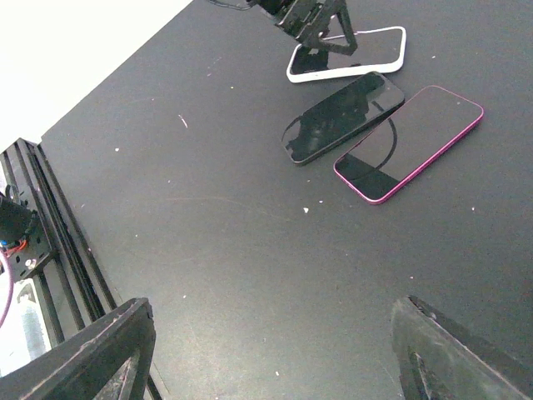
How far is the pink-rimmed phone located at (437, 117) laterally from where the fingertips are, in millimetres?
About 173 mm to the right.
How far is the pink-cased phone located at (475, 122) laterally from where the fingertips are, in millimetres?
About 200 mm to the right.
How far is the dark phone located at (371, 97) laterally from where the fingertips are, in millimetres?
About 118 mm to the right.
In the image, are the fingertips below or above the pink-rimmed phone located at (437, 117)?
In the image, the fingertips are below the pink-rimmed phone located at (437, 117).
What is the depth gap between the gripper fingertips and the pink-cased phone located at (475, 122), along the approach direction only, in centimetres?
About 24.9 cm along the axis.
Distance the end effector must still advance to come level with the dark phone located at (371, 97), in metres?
I'd say 0.327 m.
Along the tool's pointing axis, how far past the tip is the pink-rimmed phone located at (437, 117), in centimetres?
Close to 27.1 cm.
